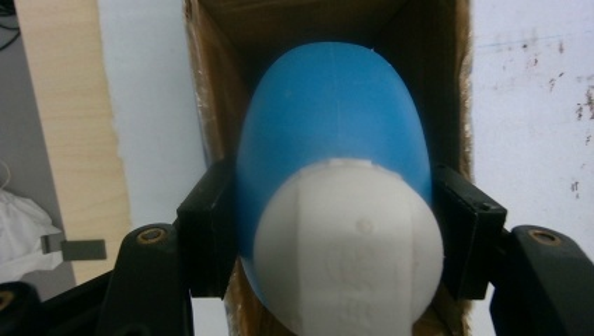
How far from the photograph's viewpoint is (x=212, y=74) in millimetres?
117

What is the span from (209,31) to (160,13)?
0.627ft

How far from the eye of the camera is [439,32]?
0.397 ft

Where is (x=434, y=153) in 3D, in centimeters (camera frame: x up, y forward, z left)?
(0.7, 13.2, -6.0)

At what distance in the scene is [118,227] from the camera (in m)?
0.305

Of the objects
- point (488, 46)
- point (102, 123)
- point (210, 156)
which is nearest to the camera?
point (210, 156)

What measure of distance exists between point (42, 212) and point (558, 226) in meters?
1.303

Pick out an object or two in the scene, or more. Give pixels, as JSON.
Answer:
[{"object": "blue bottle", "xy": [329, 119]}]

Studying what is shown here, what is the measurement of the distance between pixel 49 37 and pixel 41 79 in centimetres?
4.0

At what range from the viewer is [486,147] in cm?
27.4

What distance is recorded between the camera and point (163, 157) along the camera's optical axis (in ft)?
0.941

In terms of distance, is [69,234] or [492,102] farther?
[69,234]

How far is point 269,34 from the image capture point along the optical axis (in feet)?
0.508

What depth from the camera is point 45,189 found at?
1.021 m

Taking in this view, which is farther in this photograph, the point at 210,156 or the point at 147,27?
the point at 147,27

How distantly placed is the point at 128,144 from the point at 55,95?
0.088 meters

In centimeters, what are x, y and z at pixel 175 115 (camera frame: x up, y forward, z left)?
(4.9, 28.1, 11.3)

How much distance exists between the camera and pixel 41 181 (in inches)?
40.10
